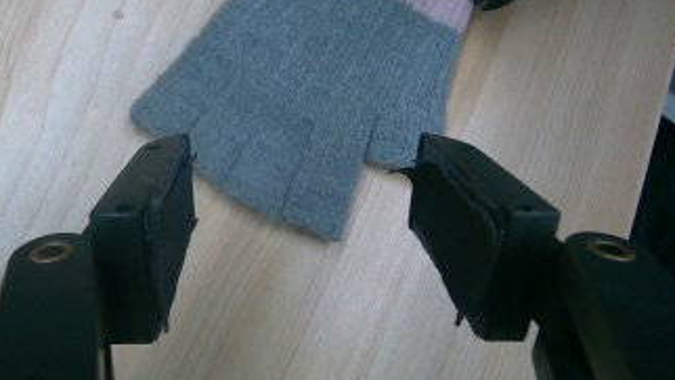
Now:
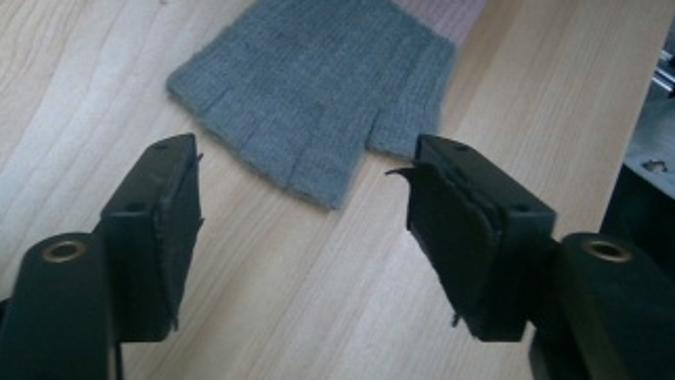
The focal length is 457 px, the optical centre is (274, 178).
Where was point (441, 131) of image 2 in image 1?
[446, 132]
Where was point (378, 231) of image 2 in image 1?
[386, 258]
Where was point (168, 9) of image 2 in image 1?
[125, 23]
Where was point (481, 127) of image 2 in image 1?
[491, 123]
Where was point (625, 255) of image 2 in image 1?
on the gripper
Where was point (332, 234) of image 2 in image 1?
[335, 266]
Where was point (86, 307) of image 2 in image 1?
on the gripper
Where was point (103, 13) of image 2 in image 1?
[51, 37]
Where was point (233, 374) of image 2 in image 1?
out of view
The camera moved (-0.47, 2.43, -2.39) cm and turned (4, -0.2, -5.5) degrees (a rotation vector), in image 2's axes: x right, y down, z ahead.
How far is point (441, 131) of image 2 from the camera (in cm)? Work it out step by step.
Same point in image 1: (446, 132)
Lens distortion: small
With the camera's turn undone = (446, 132) rotated by (-4, 0.2, 5.5) degrees = (449, 181)
Parallax in y = 181 - 131 = 50 px
Pixels from centre = 181 - 178 = 3 px
Depth = (focal length * move down - pixels from centre * move ahead) / parallax = (457 * 2.43 - 3 * (-2.39)) / 50 = (1110.51 - (-7.17)) / 50 = 1117.68 / 50 = 22.4 cm
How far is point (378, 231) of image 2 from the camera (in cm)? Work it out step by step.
Same point in image 1: (386, 258)
Lens distortion: small
With the camera's turn undone = (386, 258) rotated by (-4, 0.2, 5.5) degrees = (380, 302)
Parallax in y = 302 - 231 = 71 px
Pixels from centre = 302 - 178 = 124 px
Depth = (focal length * move down - pixels from centre * move ahead) / parallax = (457 * 2.43 - 124 * (-2.39)) / 71 = (1110.51 - (-296.36)) / 71 = 1406.87 / 71 = 19.8 cm
